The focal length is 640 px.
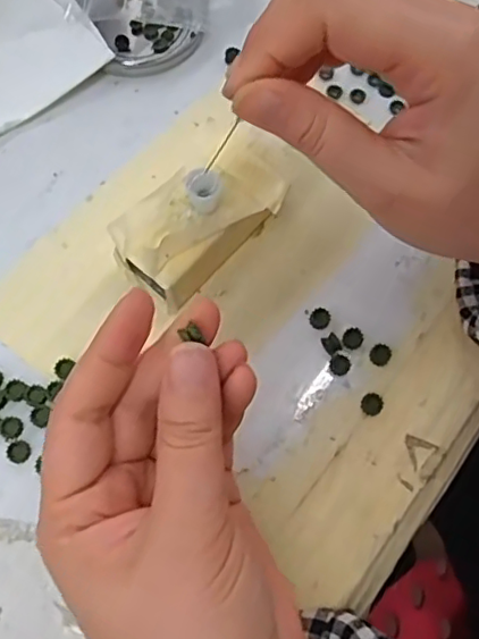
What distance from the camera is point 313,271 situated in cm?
28.8

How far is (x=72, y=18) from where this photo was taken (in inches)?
12.12

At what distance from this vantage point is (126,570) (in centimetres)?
19.5

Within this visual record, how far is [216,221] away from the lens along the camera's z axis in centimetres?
26.2

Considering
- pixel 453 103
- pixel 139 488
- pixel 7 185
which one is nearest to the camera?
pixel 453 103

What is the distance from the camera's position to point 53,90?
1.021 feet

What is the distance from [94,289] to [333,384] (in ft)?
0.370

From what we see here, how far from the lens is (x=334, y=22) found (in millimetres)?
174

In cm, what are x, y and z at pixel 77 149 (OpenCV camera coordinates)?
(-8.0, -8.5, 30.8)

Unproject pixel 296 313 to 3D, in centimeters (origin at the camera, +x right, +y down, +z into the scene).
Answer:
(2.6, -0.4, 28.5)

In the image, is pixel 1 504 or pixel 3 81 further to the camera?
pixel 3 81

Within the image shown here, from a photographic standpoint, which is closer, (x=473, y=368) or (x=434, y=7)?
(x=434, y=7)

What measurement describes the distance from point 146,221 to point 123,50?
0.415 ft

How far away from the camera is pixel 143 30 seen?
327 mm

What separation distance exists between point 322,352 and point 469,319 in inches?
2.44

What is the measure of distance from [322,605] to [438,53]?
19.7 cm

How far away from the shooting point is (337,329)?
282 mm

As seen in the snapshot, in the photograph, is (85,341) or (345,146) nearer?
(345,146)

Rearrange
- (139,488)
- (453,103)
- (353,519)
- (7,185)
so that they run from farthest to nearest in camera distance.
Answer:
1. (7,185)
2. (353,519)
3. (139,488)
4. (453,103)

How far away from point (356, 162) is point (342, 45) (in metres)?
0.036

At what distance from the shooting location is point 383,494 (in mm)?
262

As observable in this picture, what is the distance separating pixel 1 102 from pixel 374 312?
0.209 m

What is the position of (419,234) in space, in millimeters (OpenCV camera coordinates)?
(61, -29, 211)
